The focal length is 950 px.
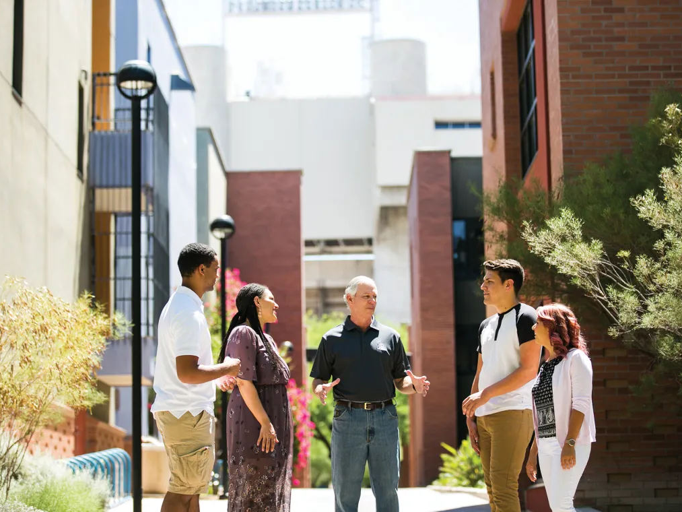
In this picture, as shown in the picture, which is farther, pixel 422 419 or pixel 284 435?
pixel 422 419

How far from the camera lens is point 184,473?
5.91 metres

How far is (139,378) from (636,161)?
5.47 metres

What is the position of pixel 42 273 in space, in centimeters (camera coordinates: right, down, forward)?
(-459, 27, 1467)

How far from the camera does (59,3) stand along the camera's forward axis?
1601 cm

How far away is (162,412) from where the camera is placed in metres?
5.99

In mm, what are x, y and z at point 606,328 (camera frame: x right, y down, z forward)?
(2738, 747, 9770)

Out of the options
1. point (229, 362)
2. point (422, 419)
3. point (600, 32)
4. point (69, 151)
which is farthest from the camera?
point (422, 419)

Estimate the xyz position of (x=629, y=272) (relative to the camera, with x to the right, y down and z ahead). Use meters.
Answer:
(2.74, 0.16, 8.99)

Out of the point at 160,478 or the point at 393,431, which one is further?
the point at 160,478

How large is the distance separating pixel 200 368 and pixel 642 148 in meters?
5.68

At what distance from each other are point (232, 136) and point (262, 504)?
42881 millimetres

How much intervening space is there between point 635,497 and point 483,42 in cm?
1072

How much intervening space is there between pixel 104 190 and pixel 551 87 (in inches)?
400

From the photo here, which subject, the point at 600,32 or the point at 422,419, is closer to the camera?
the point at 600,32

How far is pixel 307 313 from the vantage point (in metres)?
54.2

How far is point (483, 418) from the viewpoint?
6626 mm

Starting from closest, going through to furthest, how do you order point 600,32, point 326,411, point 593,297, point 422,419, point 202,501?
point 593,297 < point 600,32 < point 202,501 < point 422,419 < point 326,411

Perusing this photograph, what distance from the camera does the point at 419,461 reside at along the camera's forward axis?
28.5 metres

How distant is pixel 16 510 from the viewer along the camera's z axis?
8.17 m

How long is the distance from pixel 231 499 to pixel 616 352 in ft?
17.6

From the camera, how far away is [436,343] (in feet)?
88.0

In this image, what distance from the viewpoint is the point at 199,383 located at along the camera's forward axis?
5819mm
